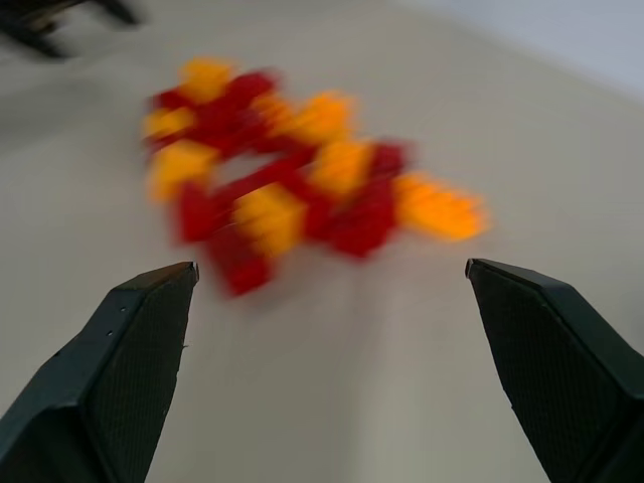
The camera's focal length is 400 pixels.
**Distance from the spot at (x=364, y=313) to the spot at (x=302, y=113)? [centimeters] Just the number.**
18.6

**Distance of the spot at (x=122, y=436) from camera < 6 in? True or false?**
true

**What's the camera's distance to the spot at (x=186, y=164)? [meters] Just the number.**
0.260

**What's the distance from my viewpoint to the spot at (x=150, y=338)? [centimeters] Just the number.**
7.2

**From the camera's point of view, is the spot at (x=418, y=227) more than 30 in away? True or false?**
false

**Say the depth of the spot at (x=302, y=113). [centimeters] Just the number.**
33.0

